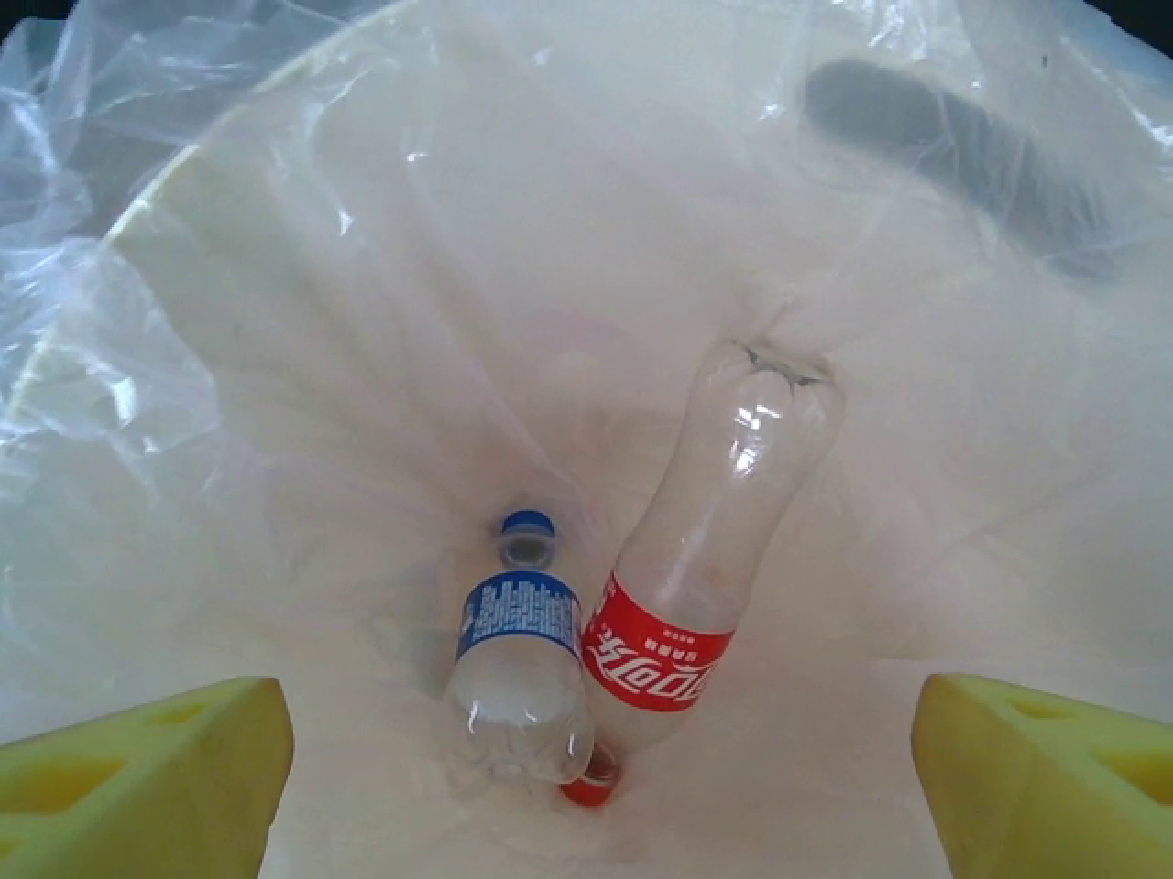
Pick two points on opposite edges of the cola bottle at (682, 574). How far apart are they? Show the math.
True size ≈ 5.8 cm
Edge pixels: (622, 548), (746, 602)
Size in pixels = √((746 − 622)² + (602 − 548)²) = 135 px
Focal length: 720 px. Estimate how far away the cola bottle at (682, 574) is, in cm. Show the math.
Depth = focal length × true size / size in pixels = 720 × 5.8 / 135 = 30.9 cm
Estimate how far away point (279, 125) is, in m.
0.170
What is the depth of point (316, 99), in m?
0.170
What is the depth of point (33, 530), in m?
0.158
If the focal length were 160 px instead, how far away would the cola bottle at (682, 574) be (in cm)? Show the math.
Depth = focal length × true size / size in pixels = 160 × 5.8 / 135 = 6.9 cm
